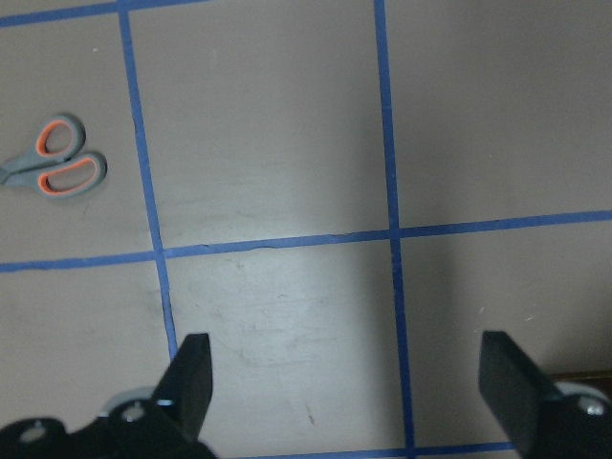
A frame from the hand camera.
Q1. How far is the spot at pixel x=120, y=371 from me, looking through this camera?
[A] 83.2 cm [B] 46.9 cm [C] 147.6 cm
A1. [B] 46.9 cm

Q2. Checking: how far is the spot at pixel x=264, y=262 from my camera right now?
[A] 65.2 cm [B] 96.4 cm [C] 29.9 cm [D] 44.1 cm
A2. [D] 44.1 cm

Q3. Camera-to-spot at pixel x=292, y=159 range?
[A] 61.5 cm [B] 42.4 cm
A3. [B] 42.4 cm

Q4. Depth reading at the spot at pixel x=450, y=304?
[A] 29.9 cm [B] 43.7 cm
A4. [B] 43.7 cm

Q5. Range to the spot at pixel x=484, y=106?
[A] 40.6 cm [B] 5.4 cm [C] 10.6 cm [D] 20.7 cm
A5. [A] 40.6 cm

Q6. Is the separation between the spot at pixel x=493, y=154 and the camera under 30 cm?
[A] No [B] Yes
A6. [A] No

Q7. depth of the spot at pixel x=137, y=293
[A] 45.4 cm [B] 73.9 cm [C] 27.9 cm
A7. [A] 45.4 cm

